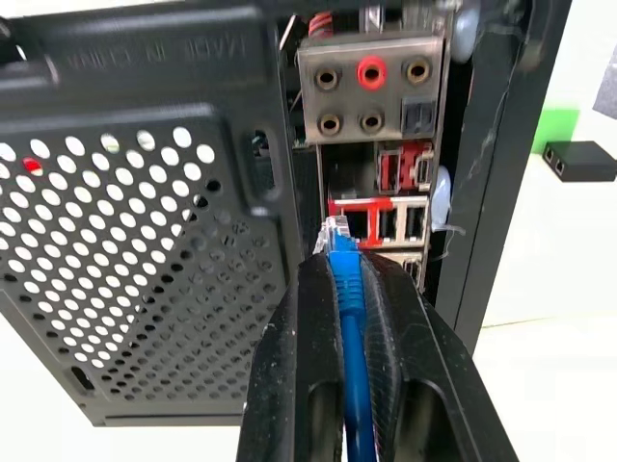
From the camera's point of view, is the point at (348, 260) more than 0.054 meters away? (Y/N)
Y.
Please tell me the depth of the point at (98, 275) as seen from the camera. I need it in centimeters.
14 centimeters.
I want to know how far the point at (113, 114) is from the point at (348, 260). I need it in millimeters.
76 millimeters.
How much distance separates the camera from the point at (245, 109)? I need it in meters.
0.10 meters.
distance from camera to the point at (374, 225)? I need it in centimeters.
13 centimeters.
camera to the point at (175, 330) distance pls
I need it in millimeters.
157 millimeters.
